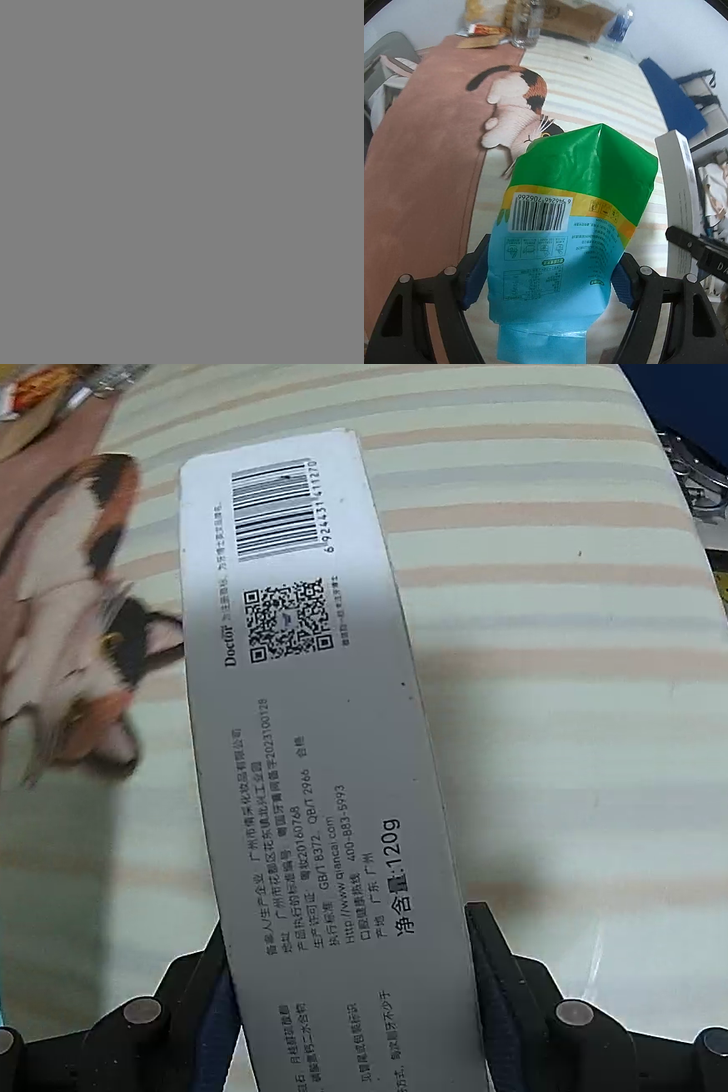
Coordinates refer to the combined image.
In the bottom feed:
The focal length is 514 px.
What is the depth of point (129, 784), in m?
0.241
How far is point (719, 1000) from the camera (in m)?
0.156
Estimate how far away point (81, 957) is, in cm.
23.1
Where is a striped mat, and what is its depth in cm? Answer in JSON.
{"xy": [569, 681], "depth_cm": 19.6}
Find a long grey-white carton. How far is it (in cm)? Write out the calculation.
Pixel: (327, 816)
Edge pixels: (213, 882), (448, 836)
Size in pixels = √((448 − 213)² + (882 − 836)²) = 239 px
True size ≈ 4.7 cm
Depth = focal length × true size ÷ size in pixels = 514 × 4.7 ÷ 239 = 10.1 cm
